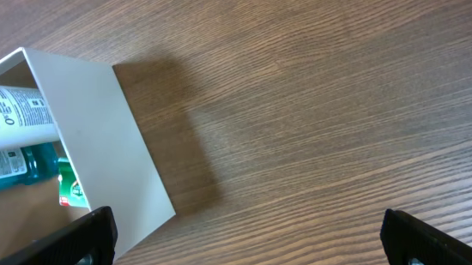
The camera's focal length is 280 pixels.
Input: gripper pushed 300 millimetres where it points... still short of the blue mouthwash bottle?
Output: No
Input: from the fingertips, is the green packet under 580 millimetres away
Output: Yes
Input: In this picture, the blue mouthwash bottle is left of the gripper or right?
Output: Left
